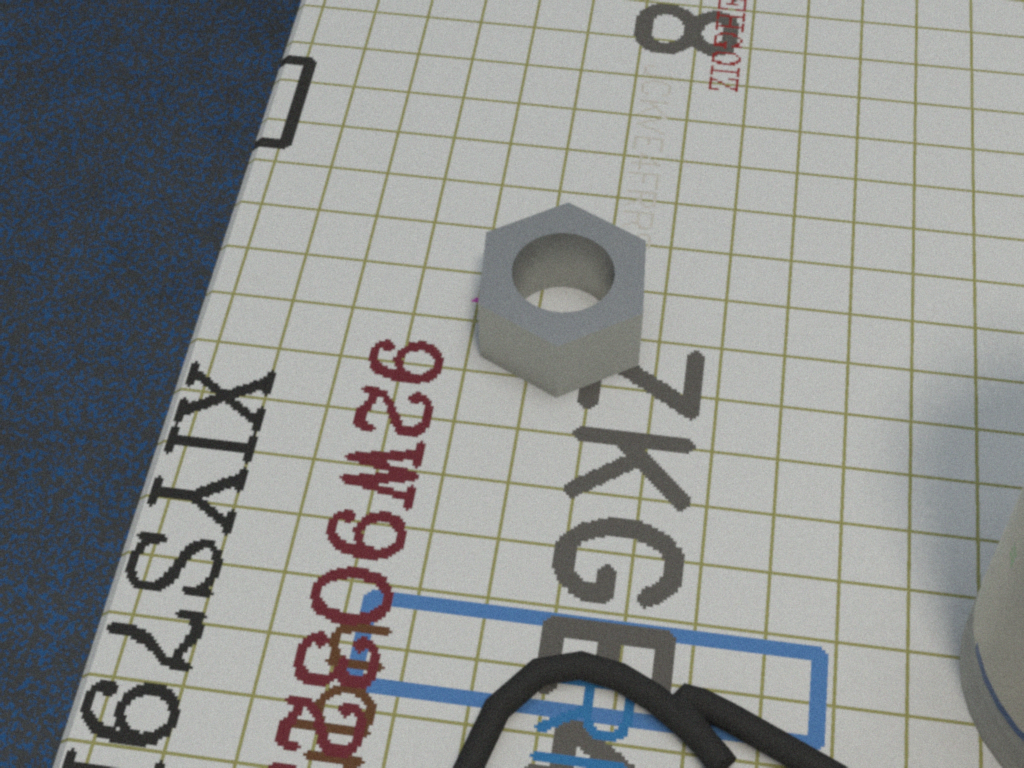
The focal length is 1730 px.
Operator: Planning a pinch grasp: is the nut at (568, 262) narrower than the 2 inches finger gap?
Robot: yes
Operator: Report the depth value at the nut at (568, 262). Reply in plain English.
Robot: Depth: 16.7 inches.
